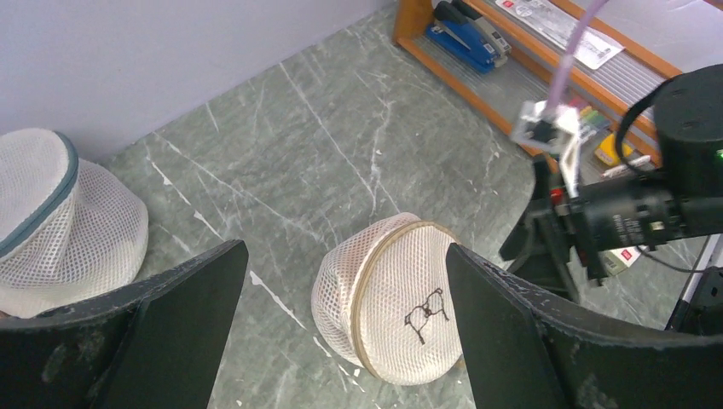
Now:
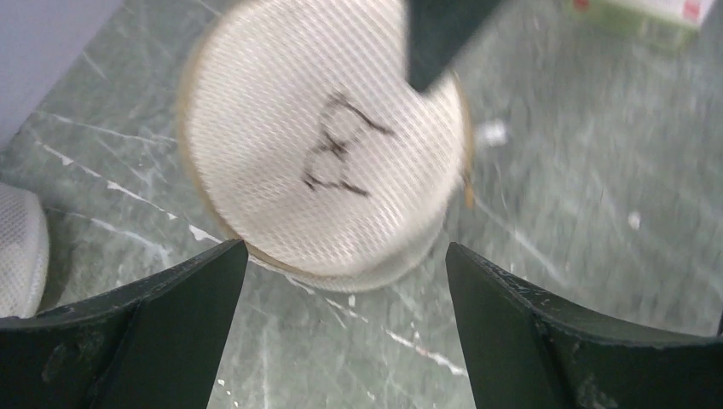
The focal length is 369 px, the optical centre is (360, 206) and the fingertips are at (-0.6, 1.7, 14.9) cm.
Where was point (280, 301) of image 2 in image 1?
[304, 354]
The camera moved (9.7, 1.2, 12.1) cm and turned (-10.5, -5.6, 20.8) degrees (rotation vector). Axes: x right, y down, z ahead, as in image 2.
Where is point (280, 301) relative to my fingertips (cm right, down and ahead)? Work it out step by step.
Same point in image 1: (304, 354)
Lens distortion: small
Without the rotation = (304, 354) rotated by (10.5, 5.6, -20.8) degrees = (383, 284)
Disparity in x = 383 - 280 = 103 px
Pixels from centre = 383 - 360 = 23 px
Depth = (focal length × move right - pixels from centre × move ahead) / disparity = (369 × 9.7 - 23 × 12.1) / 103 = (3579.3 - 278.3) / 103 = 3301 / 103 = 32.0 cm
Right of the camera = (x - centre x) × depth / focal length = (280 - 360) × 32.0 / 369 = -6.9 cm
Down from the camera = (y - centre y) × depth / focal length = (301 - 206) × 32.0 / 369 = 8.2 cm
From the fingertips = (right, down, depth) - fingertips = (-6.9, 8.2, 32.0) - (-0.6, 1.7, 14.9) = (-6.3, 6.5, 17.1) cm
Would closing now pinch that exact spot? no
